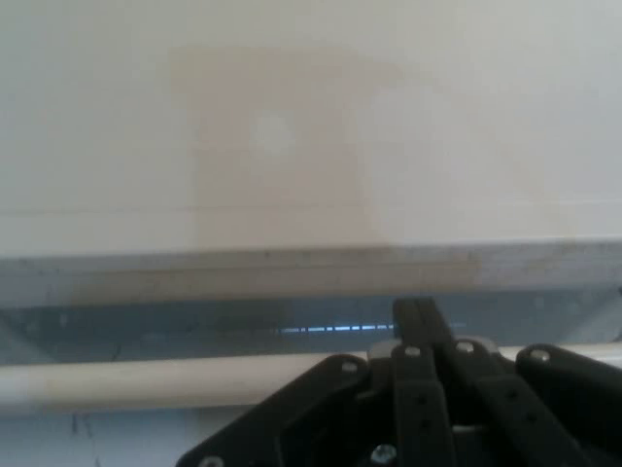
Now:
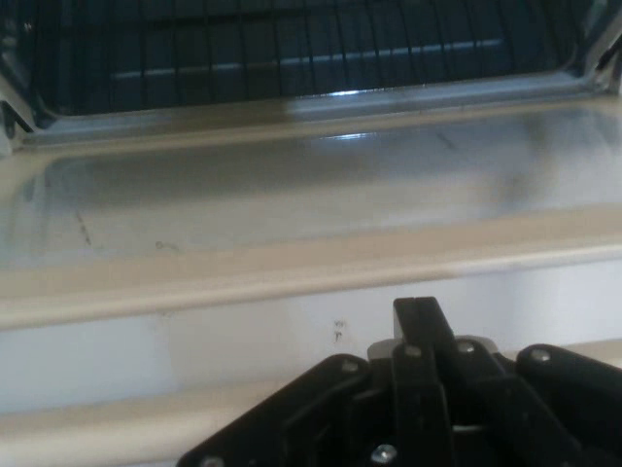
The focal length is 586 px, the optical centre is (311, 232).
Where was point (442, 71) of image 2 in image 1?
hidden
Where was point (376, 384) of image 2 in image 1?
on the gripper
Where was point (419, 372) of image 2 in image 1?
on the gripper
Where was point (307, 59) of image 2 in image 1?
[303, 329]
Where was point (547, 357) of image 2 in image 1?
on the gripper
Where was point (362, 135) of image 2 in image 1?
hidden
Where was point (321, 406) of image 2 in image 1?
on the gripper
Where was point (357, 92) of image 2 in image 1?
hidden
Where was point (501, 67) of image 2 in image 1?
hidden
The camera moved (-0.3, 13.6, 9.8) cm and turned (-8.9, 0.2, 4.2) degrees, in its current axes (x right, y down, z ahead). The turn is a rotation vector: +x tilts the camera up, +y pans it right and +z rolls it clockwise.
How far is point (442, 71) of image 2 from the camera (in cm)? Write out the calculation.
Match in image 1: hidden, so can't triangulate
Depth by eye ≈ 44.9 cm
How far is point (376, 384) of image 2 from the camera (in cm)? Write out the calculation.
Match in image 1: it moves with the camera, so can't triangulate
Depth by eye ≈ 13.0 cm
